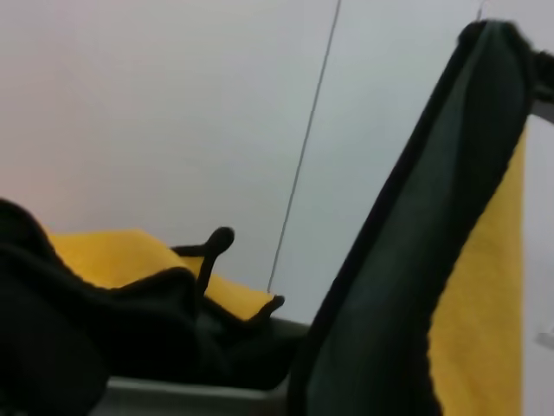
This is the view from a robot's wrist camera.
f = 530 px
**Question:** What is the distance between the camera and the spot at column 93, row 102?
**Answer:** around 47.9 cm

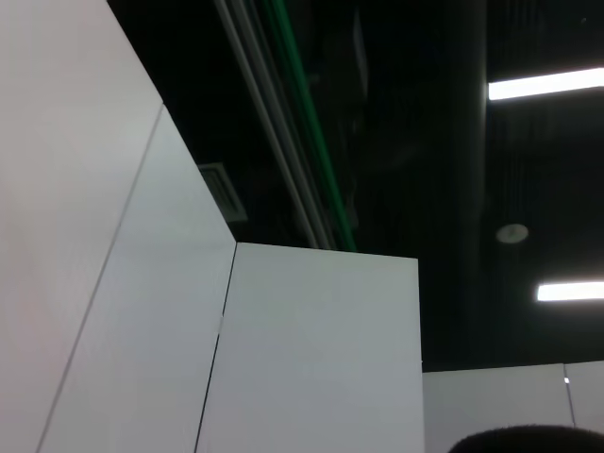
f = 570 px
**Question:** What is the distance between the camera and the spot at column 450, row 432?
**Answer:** around 174.1 cm

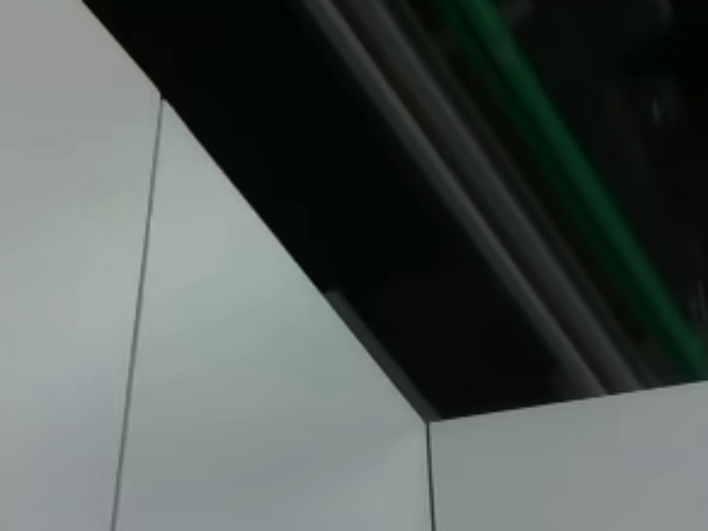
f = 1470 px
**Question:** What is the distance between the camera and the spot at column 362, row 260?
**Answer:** around 361.4 cm

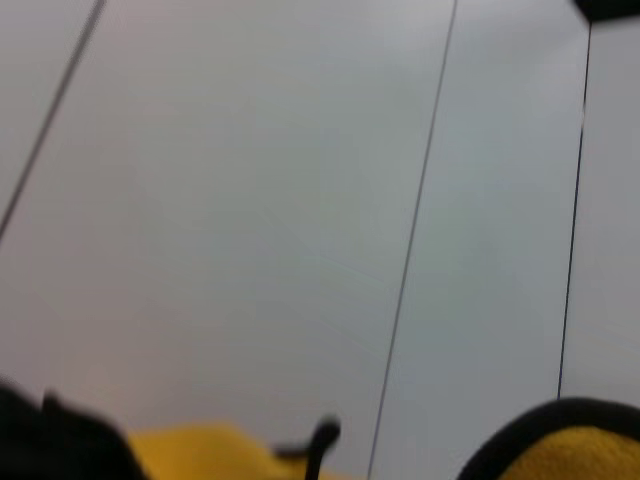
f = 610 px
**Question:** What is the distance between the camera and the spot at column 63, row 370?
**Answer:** around 44.3 cm

